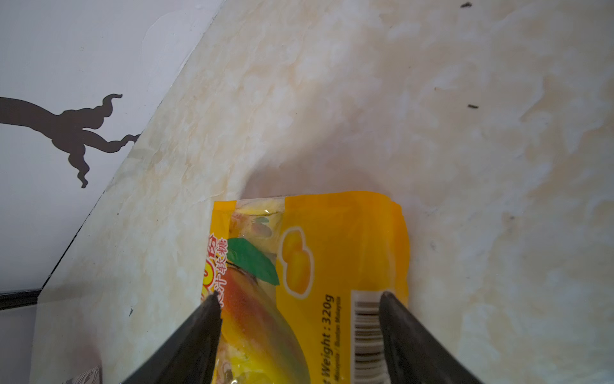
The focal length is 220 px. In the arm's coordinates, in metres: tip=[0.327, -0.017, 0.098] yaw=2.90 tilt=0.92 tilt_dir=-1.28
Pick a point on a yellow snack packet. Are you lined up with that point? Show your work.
Yellow snack packet: pixel (332, 239)
Spot straight below the gripper: (315, 297)
Offset right in the picture ~ 0.011 m
Offset up in the picture ~ 0.026 m
Picture right, in the arm's axes = (cos(yaw), sin(yaw)) = (cos(2.90), sin(2.90)) = (-0.971, 0.239)
Picture up, in the arm's axes = (-sin(yaw), cos(yaw)) = (-0.239, -0.971)
Move = offset right * picture right + offset up * picture up = 0.011 * (-0.971, 0.239) + 0.026 * (-0.239, -0.971) = (-0.017, -0.023) m
New position = tip + move = (0.327, -0.017) + (-0.017, -0.023) = (0.310, -0.040) m
Distance to move = sqrt((-0.017)**2 + (-0.023)**2) = 0.029 m
Lined up (within 0.02 m)? 0.029 >= 0.02, so no
